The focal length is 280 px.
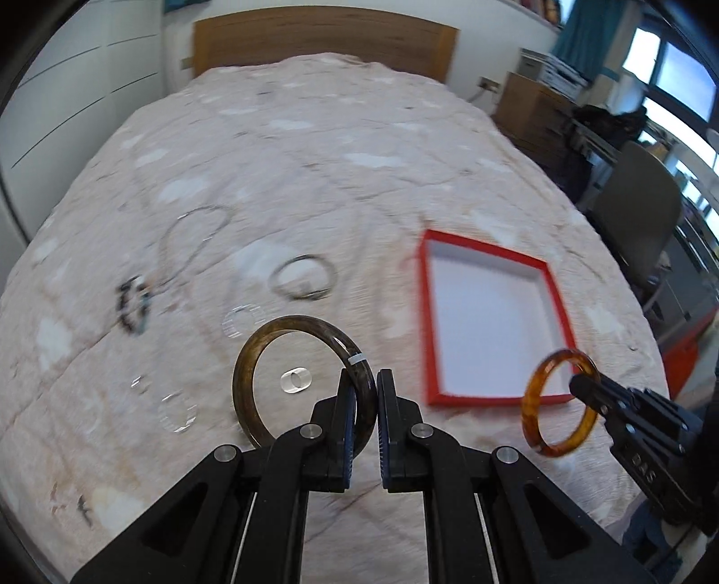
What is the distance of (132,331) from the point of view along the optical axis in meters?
0.226

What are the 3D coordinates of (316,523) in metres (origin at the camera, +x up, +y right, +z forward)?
(-0.180, -0.041, 0.176)

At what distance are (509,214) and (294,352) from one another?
0.464 metres

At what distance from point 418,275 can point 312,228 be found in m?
0.150

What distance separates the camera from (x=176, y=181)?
0.386m

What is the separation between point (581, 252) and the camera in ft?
1.470

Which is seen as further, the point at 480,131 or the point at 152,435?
the point at 480,131

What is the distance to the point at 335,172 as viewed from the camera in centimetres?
45.1

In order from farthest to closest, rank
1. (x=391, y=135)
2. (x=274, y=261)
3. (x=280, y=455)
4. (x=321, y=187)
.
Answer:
(x=391, y=135) → (x=321, y=187) → (x=274, y=261) → (x=280, y=455)

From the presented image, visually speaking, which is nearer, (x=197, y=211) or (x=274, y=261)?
(x=274, y=261)

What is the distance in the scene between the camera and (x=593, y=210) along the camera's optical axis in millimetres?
875

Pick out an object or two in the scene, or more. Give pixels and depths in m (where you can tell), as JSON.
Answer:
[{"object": "dark beaded bracelet", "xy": [133, 303]}, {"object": "dark brown bangle", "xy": [252, 359]}, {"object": "red box", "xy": [560, 306], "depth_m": 0.312}, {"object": "wooden headboard", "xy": [324, 40]}, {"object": "necklace", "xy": [197, 237]}, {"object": "chair", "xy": [637, 215]}]

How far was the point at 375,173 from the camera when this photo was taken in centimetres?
46.8

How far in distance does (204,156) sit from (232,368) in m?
0.472

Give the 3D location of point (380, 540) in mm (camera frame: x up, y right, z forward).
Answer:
(-196, 13, 171)

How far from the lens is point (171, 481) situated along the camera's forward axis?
0.169 metres

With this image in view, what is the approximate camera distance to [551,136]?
121.3cm

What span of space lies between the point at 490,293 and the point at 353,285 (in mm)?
181
